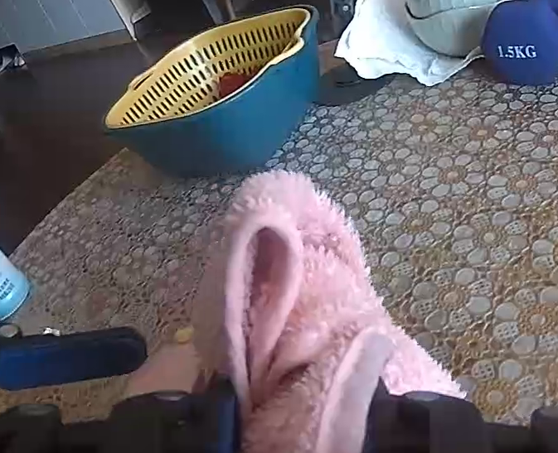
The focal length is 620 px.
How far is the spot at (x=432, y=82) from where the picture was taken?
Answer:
46.5 centimeters
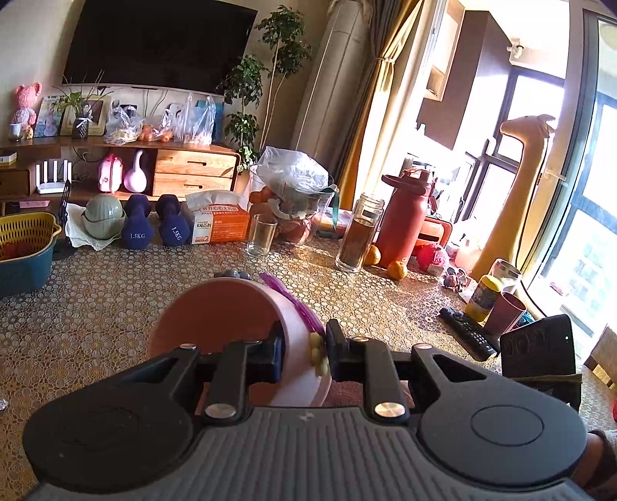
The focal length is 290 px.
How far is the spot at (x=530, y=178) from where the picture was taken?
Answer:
87.1 centimeters
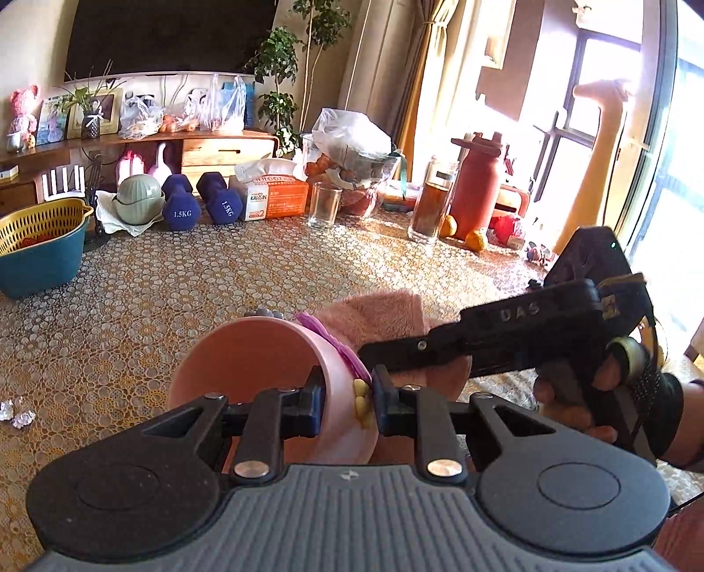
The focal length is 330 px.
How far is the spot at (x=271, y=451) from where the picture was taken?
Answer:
6.5 centimeters
